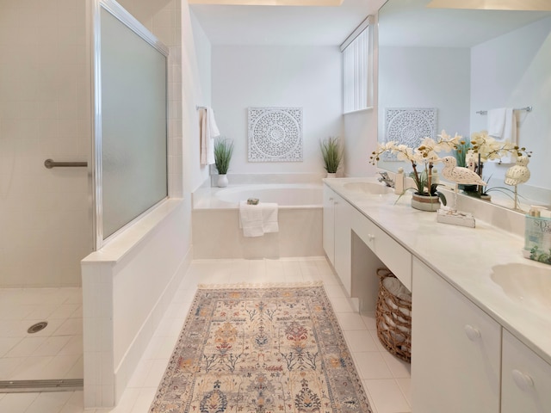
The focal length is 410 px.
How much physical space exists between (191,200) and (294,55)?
240cm

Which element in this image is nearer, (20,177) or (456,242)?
(456,242)

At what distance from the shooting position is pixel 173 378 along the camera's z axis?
1.96 meters

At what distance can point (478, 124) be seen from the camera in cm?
198

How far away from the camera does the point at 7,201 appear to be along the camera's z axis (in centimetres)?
310

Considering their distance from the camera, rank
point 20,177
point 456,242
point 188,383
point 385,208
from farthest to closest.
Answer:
1. point 20,177
2. point 385,208
3. point 188,383
4. point 456,242

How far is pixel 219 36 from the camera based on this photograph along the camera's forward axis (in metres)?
4.55

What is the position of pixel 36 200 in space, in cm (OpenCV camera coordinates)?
(-181, -5, 311)

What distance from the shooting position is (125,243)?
2.03m

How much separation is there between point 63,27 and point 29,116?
71 centimetres

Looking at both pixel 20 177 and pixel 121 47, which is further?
pixel 20 177

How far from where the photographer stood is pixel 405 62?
9.68 ft

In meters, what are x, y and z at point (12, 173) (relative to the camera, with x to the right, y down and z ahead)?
(-1.97, -0.25, 3.08)

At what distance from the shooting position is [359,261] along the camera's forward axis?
2.63 meters

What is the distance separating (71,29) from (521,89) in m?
2.98

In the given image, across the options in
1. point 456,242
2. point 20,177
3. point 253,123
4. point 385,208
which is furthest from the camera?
point 253,123

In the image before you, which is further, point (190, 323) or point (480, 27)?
point (190, 323)

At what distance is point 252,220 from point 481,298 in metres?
2.85

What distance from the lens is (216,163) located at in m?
5.00

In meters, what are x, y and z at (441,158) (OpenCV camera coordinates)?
(0.86, -0.25, 2.13)

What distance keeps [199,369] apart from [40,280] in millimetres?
1858

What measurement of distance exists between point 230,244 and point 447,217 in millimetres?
2328

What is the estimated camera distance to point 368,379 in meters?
1.93
